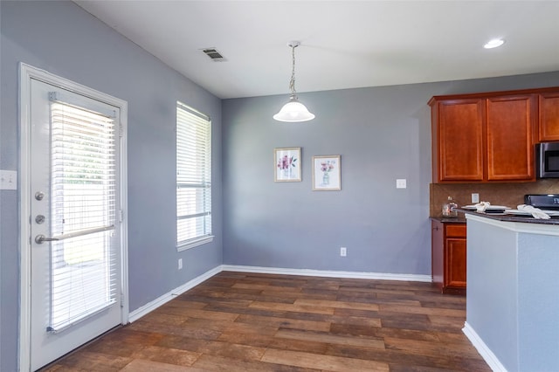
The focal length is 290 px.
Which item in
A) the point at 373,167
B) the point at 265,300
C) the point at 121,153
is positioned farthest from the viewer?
the point at 373,167

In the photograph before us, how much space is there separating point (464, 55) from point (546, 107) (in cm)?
123

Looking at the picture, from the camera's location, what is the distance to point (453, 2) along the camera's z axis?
2.23m

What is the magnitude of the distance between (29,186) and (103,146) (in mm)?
686

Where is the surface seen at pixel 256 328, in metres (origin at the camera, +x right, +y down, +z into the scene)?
(-0.21, 1.29, 2.65)

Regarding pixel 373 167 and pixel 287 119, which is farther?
pixel 373 167

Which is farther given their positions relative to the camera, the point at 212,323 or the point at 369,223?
the point at 369,223

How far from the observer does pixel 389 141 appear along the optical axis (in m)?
4.08

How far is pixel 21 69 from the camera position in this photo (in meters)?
1.88

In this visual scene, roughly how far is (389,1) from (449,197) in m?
2.70

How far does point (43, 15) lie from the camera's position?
2025 mm

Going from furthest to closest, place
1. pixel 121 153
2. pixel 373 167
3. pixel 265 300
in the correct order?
1. pixel 373 167
2. pixel 265 300
3. pixel 121 153

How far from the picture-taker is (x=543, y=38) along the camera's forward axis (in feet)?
9.16

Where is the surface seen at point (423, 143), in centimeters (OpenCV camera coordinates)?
(194, -57, 398)

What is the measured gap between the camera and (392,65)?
3.40 metres

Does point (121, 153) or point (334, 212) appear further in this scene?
point (334, 212)

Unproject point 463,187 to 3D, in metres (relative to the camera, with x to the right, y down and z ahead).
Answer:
(2.42, 0.02, 3.87)

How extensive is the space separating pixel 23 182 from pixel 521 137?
4760mm

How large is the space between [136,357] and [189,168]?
2.25 metres

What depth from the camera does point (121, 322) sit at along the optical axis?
2688 mm

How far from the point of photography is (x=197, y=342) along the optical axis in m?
2.43

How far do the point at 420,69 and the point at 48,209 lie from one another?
12.8 ft

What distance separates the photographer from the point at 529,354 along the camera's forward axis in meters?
1.73
